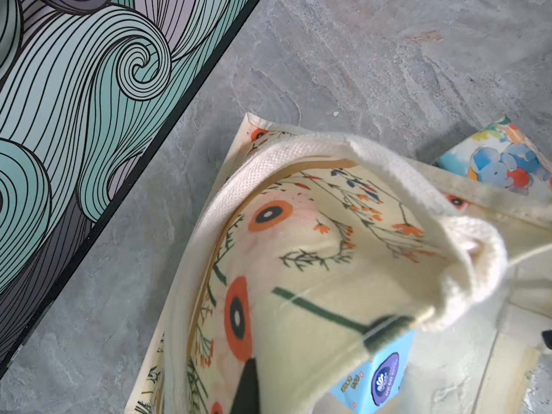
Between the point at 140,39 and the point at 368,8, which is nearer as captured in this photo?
the point at 140,39

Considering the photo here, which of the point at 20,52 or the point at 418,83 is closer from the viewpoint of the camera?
the point at 20,52

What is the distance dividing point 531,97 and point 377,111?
0.641 ft

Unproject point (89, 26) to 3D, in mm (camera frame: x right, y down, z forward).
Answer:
(-257, -232, 376)

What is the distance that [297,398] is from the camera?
0.073 metres

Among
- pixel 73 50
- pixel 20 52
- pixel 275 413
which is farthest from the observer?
pixel 73 50

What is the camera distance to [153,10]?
17.08 inches

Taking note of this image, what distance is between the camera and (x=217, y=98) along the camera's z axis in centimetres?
51.3

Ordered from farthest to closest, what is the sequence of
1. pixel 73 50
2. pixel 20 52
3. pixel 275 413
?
pixel 73 50, pixel 20 52, pixel 275 413

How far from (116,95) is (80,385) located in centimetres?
45.4

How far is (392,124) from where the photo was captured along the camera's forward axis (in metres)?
0.436

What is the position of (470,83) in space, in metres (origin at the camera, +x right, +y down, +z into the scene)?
(0.279, -0.166, 0.425)

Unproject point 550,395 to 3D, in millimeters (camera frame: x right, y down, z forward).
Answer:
(303, 195, 333)

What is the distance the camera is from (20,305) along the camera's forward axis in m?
0.492

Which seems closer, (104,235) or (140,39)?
(140,39)

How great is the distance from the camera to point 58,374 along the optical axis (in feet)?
1.539

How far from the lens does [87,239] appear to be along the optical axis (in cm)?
52.9

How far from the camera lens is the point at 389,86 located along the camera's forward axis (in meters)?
0.450

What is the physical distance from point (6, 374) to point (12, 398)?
4.2cm

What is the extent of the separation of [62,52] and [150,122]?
0.573 feet

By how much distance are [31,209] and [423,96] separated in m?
0.627

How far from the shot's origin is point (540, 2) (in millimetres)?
430

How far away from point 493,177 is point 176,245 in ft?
1.462
